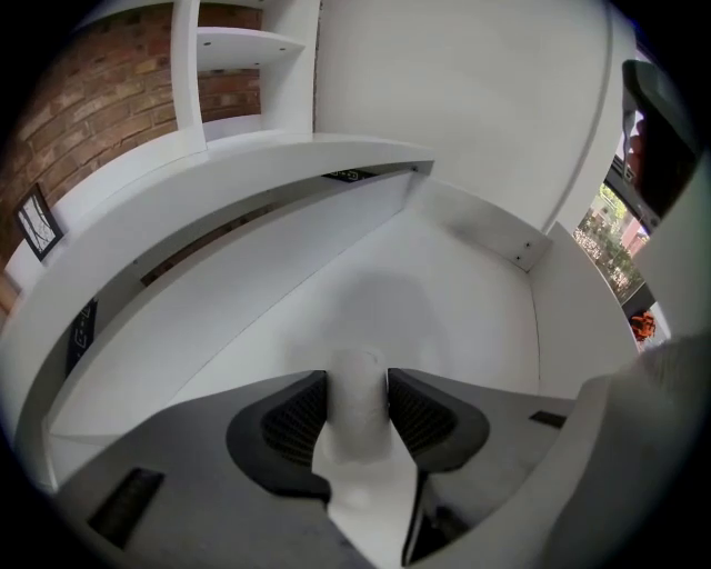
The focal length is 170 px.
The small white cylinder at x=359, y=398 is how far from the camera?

That's 8.3 cm.

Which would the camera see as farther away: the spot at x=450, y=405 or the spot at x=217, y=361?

Probably the spot at x=217, y=361.

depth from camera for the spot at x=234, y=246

Roughly 10.4 cm.

